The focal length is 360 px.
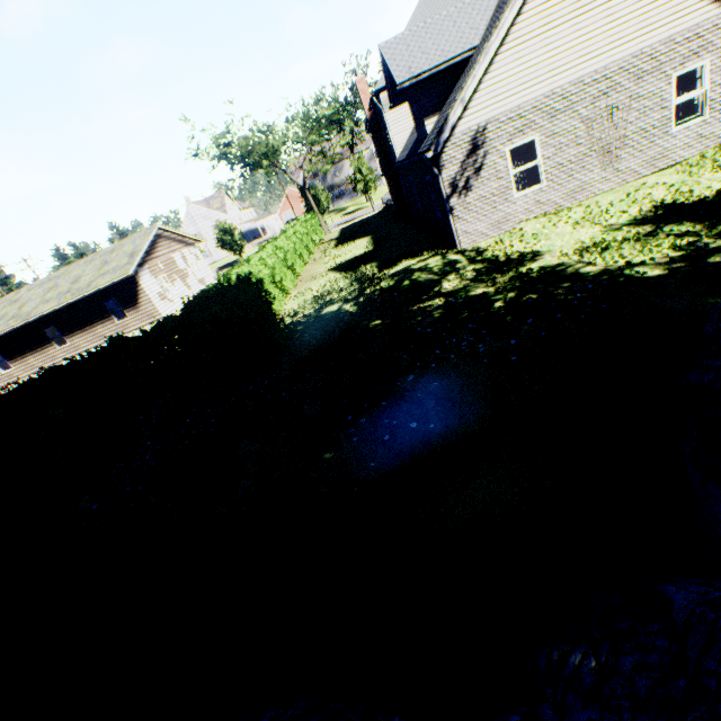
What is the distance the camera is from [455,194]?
39.8 ft

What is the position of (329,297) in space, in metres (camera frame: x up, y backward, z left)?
(2.53, -14.57, 1.25)

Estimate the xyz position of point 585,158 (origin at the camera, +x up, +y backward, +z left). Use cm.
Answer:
(656, -1169, -729)

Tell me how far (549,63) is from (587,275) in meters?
7.40

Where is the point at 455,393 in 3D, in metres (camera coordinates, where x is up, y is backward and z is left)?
(-0.56, -6.12, -1.62)

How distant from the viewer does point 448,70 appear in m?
11.8

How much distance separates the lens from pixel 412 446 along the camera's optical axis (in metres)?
5.42

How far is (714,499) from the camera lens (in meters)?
2.39

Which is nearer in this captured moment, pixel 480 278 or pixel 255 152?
pixel 480 278

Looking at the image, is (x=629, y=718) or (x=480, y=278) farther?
(x=480, y=278)

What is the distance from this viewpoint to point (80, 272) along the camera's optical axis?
2533cm

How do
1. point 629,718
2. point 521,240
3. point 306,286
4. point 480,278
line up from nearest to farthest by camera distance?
point 629,718 → point 480,278 → point 521,240 → point 306,286

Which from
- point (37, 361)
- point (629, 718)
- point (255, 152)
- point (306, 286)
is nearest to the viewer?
point (629, 718)

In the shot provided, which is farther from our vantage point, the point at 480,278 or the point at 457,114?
the point at 457,114

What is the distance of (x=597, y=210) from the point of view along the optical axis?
1055 cm

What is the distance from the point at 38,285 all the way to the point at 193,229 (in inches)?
1930

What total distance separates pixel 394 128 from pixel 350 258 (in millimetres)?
7299

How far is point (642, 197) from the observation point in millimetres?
10070

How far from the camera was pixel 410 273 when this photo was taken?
39.4 feet

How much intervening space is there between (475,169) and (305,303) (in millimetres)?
7993

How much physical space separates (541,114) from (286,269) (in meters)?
13.7

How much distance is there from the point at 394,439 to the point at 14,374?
32582 mm

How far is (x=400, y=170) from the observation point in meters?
20.7
